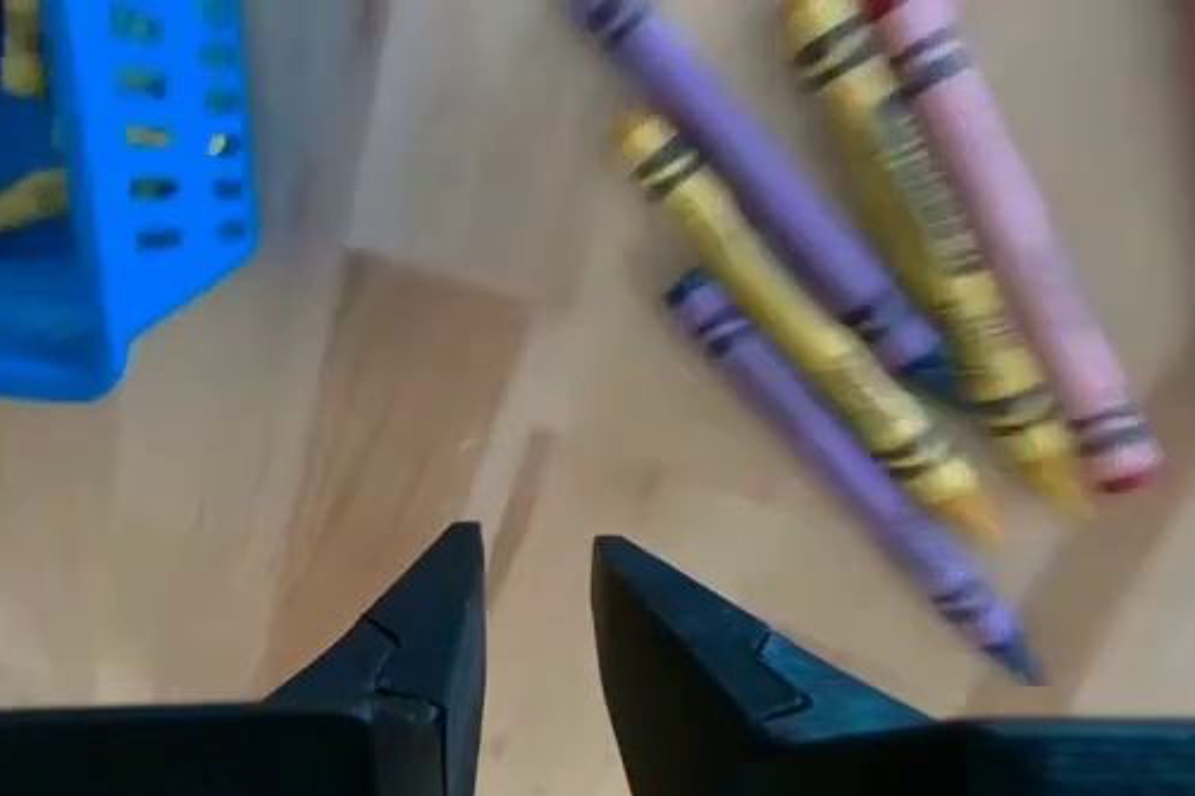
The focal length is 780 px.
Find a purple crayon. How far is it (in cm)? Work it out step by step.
Position in the image: (917, 544)
Edges: (679, 281), (1041, 677)
Apparent span = √((1041 - 679)² + (677 - 281)²) = 537 px
Actual span ≈ 9.4 cm
Depth = focal length · actual span / apparent span = 780 · 9.4 / 537 = 13.7 cm
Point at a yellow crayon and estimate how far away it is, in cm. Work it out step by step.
Position in the image: (881, 408)
Edges: (625, 123), (993, 539)
Apparent span = √((993 - 625)² + (539 - 123)²) = 555 px
Actual span ≈ 9.2 cm
Depth = focal length · actual span / apparent span = 780 · 9.2 / 555 = 12.9 cm
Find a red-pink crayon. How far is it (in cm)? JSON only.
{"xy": [950, 96], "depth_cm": 10.9}
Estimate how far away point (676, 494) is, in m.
0.142
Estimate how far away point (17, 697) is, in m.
0.207
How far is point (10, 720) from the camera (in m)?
0.036
